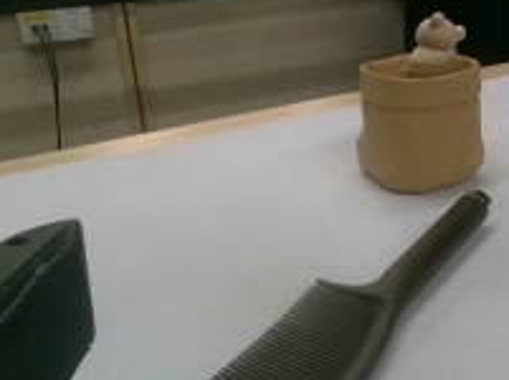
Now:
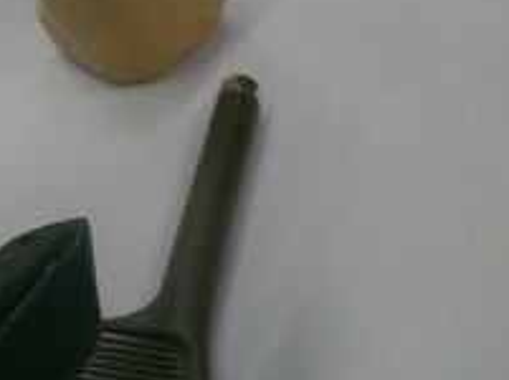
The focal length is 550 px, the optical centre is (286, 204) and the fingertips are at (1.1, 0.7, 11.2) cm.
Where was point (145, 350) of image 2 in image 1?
[357, 303]
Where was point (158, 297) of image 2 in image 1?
[378, 280]
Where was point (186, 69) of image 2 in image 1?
[442, 193]
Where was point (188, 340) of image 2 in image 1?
[388, 304]
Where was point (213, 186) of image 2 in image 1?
[438, 238]
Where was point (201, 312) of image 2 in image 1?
[402, 294]
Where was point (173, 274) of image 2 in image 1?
[392, 271]
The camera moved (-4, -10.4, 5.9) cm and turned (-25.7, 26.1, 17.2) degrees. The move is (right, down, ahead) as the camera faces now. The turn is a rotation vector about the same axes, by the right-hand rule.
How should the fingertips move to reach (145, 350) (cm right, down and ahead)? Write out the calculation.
In image 1: (357, 303)
Lens distortion: small
Without the rotation = (357, 303) rotated by (25.7, -26.1, -17.2) degrees = (86, 63)
Disparity in y = 63 − 350 = -287 px
Pixels from centre = 63 − 204 = -141 px
Depth = (focal length × move down − pixels from centre × move ahead) ÷ disparity = (550 × (-10.4) − (-141) × 5.9) ÷ (-287) = (-5720 − (-831.9)) ÷ (-287) = -4888.1 ÷ (-287) = 17.0 cm
Right of the camera = (x − centre x) × depth ÷ focal length = (145 − 286) × 17.0 ÷ 550 = -4.4 cm
Down from the camera = (y − centre y) × depth ÷ focal length = (350 − 204) × 17.0 ÷ 550 = 4.5 cm
From the fingertips = (right, down, depth) − fingertips = (-4.4, 4.5, 17.0) − (1.1, 0.7, 11.2) = (-5.5, 3.8, 5.8) cm
Would closing now pinch that exact spot? no
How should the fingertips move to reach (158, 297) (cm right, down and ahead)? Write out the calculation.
In image 1: (378, 280)
Lens distortion: small
Without the rotation = (378, 280) rotated by (25.7, -26.1, -17.2) degrees = (99, 32)
Disparity in y = 32 − 297 = -265 px
Pixels from centre = 32 − 204 = -172 px
Depth = (focal length × move down − pixels from centre × move ahead) ÷ disparity = (550 × (-10.4) − (-172) × 5.9) ÷ (-265) = (-5720 − (-1014.8)) ÷ (-265) = -4705.2 ÷ (-265) = 17.8 cm
Right of the camera = (x − centre x) × depth ÷ focal length = (158 − 286) × 17.8 ÷ 550 = -4.1 cm
Down from the camera = (y − centre y) × depth ÷ focal length = (297 − 204) × 17.8 ÷ 550 = 3.0 cm
From the fingertips = (right, down, depth) − fingertips = (-4.1, 3.0, 17.8) − (1.1, 0.7, 11.2) = (-5.2, 2.3, 6.6) cm
Would closing now pinch that exact spot? no
